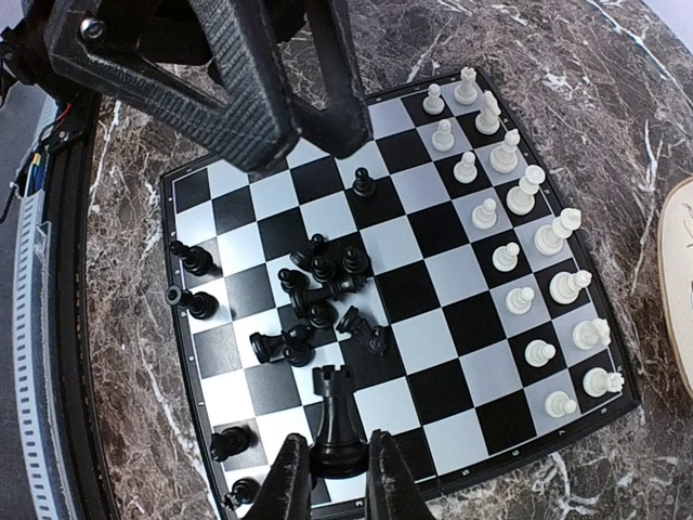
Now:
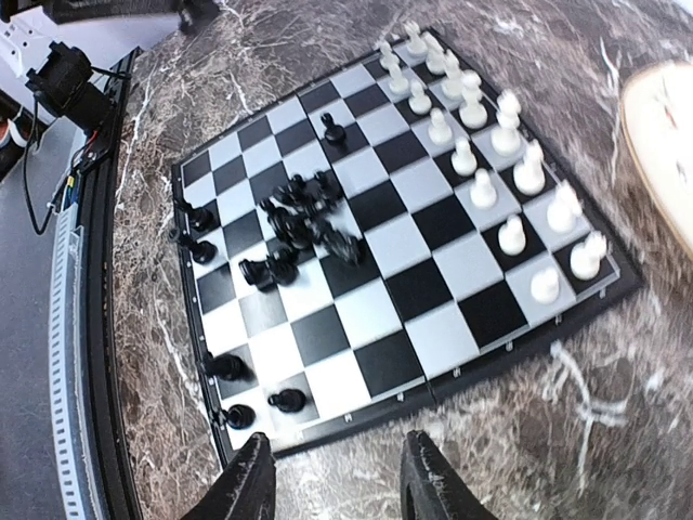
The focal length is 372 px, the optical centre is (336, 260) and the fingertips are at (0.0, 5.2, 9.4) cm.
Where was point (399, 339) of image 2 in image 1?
[415, 437]
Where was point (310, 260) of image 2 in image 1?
[329, 342]
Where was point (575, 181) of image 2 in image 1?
[599, 283]
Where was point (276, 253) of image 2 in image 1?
[293, 332]
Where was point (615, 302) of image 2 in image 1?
[612, 417]
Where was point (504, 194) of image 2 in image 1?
[537, 299]
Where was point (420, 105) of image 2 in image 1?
[465, 174]
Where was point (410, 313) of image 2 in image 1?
[430, 414]
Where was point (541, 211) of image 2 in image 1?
[568, 323]
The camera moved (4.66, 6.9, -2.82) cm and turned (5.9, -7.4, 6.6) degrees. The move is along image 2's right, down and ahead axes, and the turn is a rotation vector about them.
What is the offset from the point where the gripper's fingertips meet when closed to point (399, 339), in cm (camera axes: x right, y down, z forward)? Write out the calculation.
Match in image 1: (415, 437)
Lens distortion: too large to triangulate
Depth ≈ 20.3 cm
Right of the camera = (x - centre x) × depth / focal length = (399 - 336) × 20.3 / 372 = 3.4 cm
Down from the camera = (y - centre y) × depth / focal length = (339 - 260) × 20.3 / 372 = 4.3 cm
Offset = (right, down, depth) - fingertips = (3.4, 4.3, 20.3) - (0.0, 5.2, 9.4) = (3.4, -0.9, 10.9) cm
Between the fingers? no
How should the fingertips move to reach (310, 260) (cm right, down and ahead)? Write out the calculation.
Match in image 1: (329, 342)
Lens distortion: small
Without the rotation = (329, 342) rotated by (-5.9, 7.4, -6.6) degrees = (390, 381)
Shift in y = 381 - 260 = 121 px
Pixels from centre = 381 - 260 = 121 px
Depth = (focal length × move down - pixels from centre × move ahead) / shift = (372 × 6.9 - 121 × (-2.82)) / 121 = (2566.8 - (-341.22)) / 121 = 2908.02 / 121 = 24.0 cm
Right of the camera = (x - centre x) × depth / focal length = (310 - 336) × 24.0 / 372 = -1.7 cm
Down from the camera = (y - centre y) × depth / focal length = (260 - 260) × 24.0 / 372 = 0.0 cm
Offset = (right, down, depth) - fingertips = (-1.7, 0.0, 24.0) - (0.0, 5.2, 9.4) = (-1.7, -5.2, 14.6) cm
Between the fingers? no
